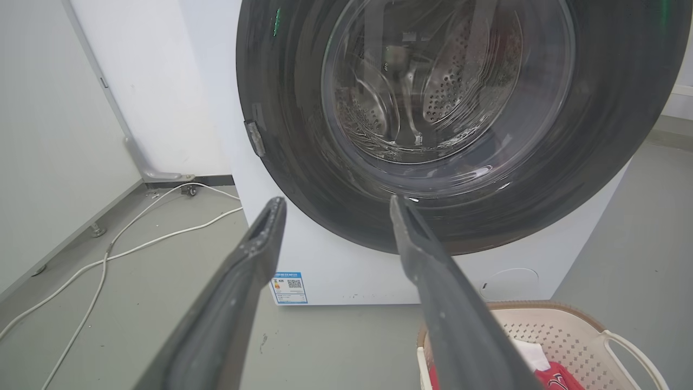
**Question:** How far away from the viewer does pixel (153, 147) sit? Report lengths in cm. Answer in a sentence.
**Answer:** In camera coordinates, pixel (153, 147) has a depth of 107.2 cm.

**Question:** For this image, determine the depth of pixel (389, 83). Report lengths in cm. Answer in a sentence.
**Answer:** Measured from the camera, pixel (389, 83) is 39.5 cm away.

**Question:** Pick the nearer of pixel (499, 292) and pixel (338, 50). Answer in a sentence.
**Answer:** Depth-wise, of pixel (499, 292) and pixel (338, 50), the nearer is pixel (338, 50).

